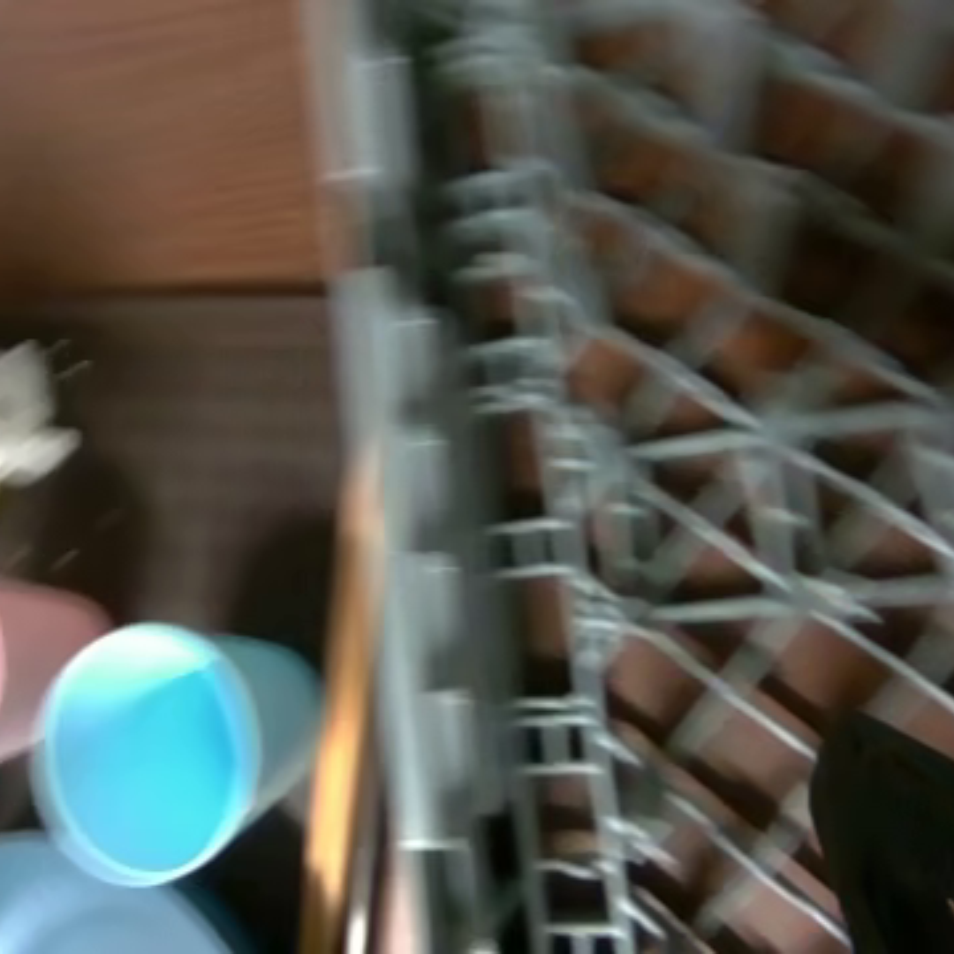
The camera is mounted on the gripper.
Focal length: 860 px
Which way must the camera pan, left or right, for the light-blue cup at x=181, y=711 to leave the frame without ever passing the middle? Right.
Taking max over x of the image's centre point and the light-blue cup, which would be picked, the object or the centre? The centre.
